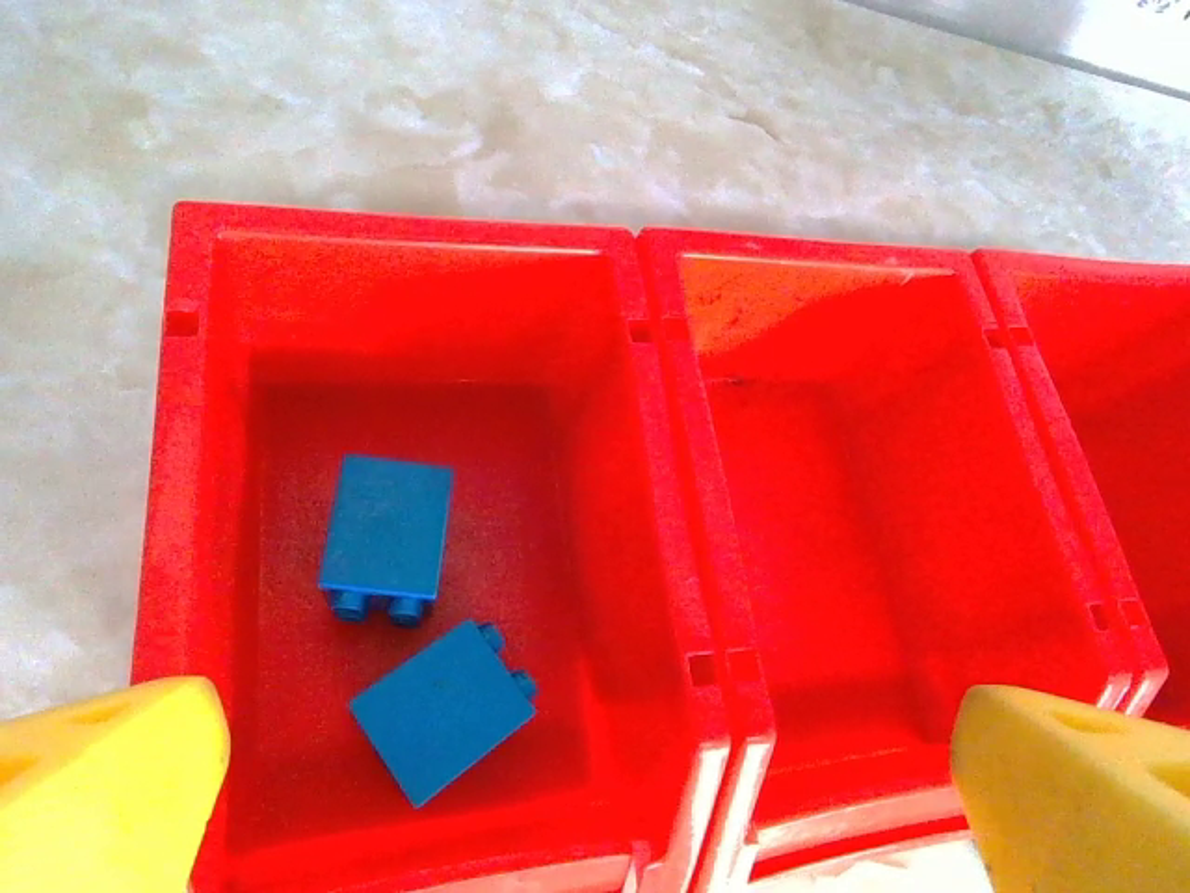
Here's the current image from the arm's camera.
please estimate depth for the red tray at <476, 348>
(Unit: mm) 242 mm
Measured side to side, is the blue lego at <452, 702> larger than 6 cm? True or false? False
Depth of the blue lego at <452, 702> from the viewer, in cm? 19.3 cm
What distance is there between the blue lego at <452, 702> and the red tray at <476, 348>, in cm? 11.1 cm
